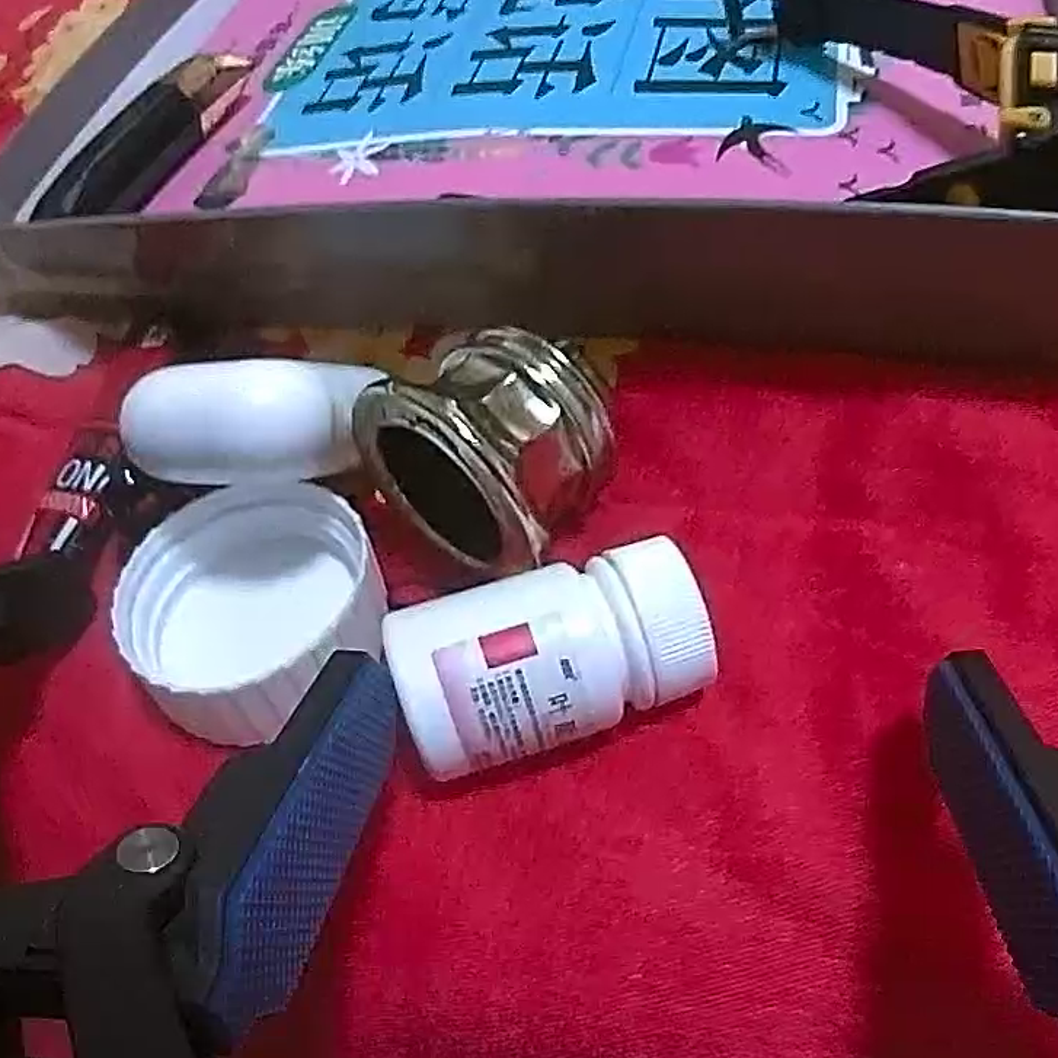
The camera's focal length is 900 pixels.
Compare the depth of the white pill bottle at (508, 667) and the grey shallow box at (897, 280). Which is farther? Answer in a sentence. Of the white pill bottle at (508, 667) and the grey shallow box at (897, 280), the one farther from the camera is the grey shallow box.
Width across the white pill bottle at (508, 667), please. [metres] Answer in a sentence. To grasp the white pill bottle at (508, 667), the gripper must open about 0.025 metres.
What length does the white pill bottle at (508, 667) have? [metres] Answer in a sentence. The estimate for the length of the white pill bottle at (508, 667) is 0.045 metres.
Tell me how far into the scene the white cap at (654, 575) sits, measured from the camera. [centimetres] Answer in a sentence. From where the picture was taken, the white cap at (654, 575) is about 13.0 centimetres away.
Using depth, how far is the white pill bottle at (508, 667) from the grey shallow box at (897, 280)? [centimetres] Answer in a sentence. A straight line from the white pill bottle at (508, 667) to the grey shallow box at (897, 280) would be 9.1 centimetres long.
